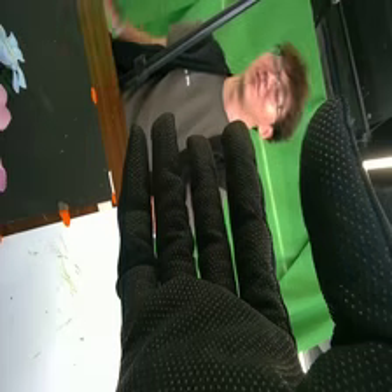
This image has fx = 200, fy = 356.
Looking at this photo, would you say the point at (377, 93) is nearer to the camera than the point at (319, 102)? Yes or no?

no

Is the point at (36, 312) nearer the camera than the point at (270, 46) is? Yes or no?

yes

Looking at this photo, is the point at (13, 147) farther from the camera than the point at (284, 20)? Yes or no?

no

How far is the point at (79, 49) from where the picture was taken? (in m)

roughly 0.35 m

